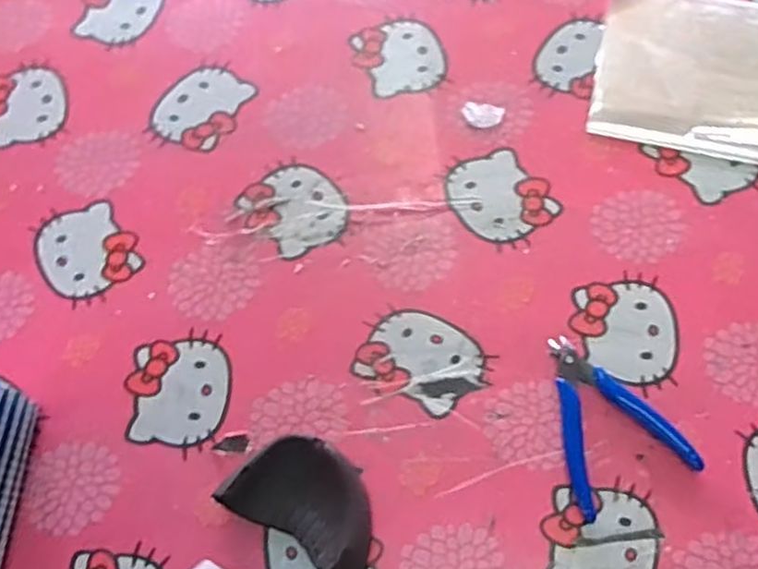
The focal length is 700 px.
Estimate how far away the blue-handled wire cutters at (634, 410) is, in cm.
47.7
